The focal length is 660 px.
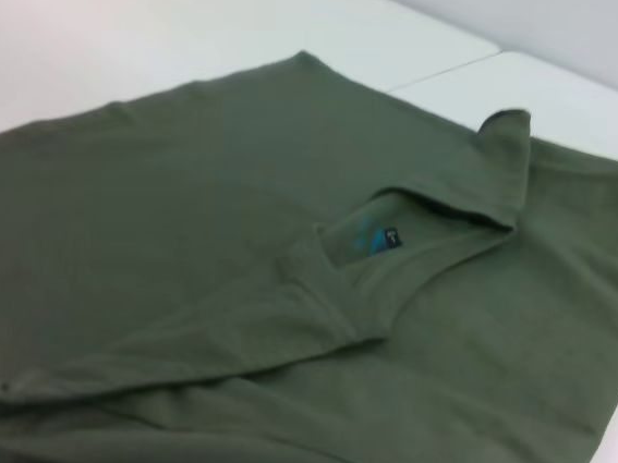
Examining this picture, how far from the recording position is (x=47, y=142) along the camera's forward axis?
468 millimetres

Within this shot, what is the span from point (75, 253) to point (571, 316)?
11.67 inches

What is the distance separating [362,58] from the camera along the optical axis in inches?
29.18

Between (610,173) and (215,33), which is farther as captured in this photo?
(215,33)

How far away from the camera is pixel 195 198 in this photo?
17.51 inches

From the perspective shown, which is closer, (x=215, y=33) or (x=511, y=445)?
(x=511, y=445)

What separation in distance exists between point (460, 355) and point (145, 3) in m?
0.569

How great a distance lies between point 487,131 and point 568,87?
0.245 meters

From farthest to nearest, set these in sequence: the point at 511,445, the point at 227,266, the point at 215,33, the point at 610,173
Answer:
the point at 215,33
the point at 610,173
the point at 227,266
the point at 511,445

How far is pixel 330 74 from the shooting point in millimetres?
683

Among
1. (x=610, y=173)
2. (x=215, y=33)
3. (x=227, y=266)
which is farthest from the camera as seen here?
(x=215, y=33)

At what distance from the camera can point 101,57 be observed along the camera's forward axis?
1.993 feet

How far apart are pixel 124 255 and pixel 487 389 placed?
212 mm

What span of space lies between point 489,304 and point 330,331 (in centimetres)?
11.1

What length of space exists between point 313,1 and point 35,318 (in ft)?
2.208

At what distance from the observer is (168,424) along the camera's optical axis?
0.959ft

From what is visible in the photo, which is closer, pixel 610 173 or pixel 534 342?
pixel 534 342

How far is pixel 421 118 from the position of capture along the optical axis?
2.072ft

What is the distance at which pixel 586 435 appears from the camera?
335mm

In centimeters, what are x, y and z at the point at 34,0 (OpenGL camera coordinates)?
(-28.4, 23.9, -68.9)

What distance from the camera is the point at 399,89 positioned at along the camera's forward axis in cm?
68.4

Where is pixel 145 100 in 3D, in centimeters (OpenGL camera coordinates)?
(-13.5, 10.9, -55.0)

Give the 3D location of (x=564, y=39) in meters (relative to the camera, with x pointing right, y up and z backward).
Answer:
(0.319, 0.241, -0.841)
